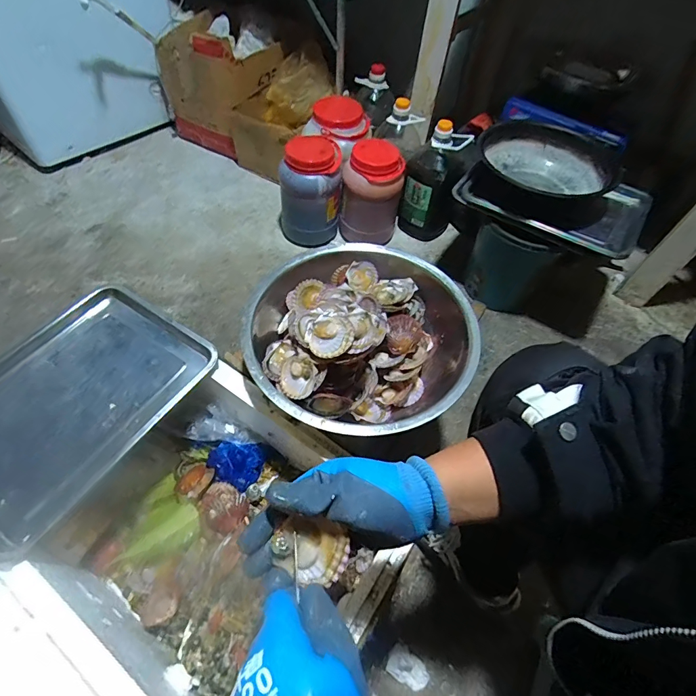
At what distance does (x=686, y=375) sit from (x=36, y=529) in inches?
29.24

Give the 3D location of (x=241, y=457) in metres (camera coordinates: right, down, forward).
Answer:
(-0.187, 0.192, 0.705)

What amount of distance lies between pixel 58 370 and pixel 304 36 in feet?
4.433

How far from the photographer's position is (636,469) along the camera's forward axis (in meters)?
0.307

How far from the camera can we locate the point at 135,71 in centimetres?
139.4

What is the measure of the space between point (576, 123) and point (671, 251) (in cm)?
57.9

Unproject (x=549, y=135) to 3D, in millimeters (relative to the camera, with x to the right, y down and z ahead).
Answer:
(519, -546, 1035)

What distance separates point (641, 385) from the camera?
32.1 cm

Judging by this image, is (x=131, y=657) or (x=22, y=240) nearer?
(x=131, y=657)

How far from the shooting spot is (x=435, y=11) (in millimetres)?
1138

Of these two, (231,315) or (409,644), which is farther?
(231,315)

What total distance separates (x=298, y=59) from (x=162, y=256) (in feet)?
2.697

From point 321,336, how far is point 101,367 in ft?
1.232

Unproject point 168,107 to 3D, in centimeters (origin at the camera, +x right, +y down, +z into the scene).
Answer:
(-68.9, -92.3, 154.1)

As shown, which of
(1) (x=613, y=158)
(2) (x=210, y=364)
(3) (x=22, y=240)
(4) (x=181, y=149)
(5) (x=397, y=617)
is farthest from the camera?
(4) (x=181, y=149)

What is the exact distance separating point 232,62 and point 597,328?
137.5 cm

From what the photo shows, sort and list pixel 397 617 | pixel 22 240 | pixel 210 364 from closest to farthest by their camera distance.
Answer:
pixel 210 364
pixel 397 617
pixel 22 240

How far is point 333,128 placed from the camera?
116.9 cm

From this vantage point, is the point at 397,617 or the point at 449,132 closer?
the point at 397,617

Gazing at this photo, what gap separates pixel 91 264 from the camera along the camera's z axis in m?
1.162

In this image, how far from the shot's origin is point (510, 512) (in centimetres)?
35.4

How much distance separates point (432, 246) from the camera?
129.9 cm

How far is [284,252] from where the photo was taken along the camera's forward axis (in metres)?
1.222
